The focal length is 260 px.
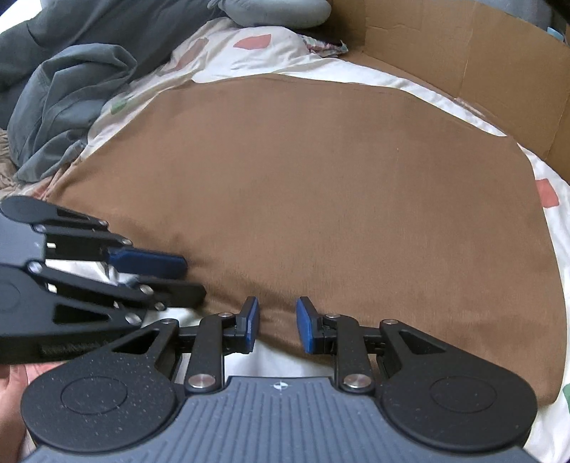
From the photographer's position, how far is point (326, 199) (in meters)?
0.211

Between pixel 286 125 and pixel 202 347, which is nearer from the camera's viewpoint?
pixel 202 347

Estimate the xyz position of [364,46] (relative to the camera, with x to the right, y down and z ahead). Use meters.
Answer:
(0.213, -0.490, 0.523)

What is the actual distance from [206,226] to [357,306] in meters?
0.130

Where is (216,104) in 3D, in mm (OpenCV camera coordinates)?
(-91, -189, 335)

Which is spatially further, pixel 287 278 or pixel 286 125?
pixel 286 125

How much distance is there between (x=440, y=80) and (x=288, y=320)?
534 mm

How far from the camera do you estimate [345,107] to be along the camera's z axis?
0.962ft

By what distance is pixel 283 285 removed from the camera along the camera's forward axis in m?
0.172

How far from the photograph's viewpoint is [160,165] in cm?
26.9

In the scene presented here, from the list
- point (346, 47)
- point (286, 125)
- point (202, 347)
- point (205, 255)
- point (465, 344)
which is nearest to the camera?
point (202, 347)

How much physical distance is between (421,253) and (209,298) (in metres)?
0.152

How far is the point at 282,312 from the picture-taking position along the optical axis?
0.162 metres

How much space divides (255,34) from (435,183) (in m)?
0.485

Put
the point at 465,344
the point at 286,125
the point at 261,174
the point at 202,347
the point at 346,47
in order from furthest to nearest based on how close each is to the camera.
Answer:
the point at 346,47
the point at 286,125
the point at 261,174
the point at 465,344
the point at 202,347

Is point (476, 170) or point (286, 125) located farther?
point (286, 125)

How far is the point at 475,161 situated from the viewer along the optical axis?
8.74 inches

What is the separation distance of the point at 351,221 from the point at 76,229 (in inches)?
7.50

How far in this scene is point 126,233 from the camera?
0.704 ft

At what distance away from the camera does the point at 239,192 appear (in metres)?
0.227

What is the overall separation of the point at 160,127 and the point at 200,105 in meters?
0.068

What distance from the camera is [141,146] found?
0.301 meters

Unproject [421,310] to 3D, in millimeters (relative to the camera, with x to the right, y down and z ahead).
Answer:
(90, 46, 149)
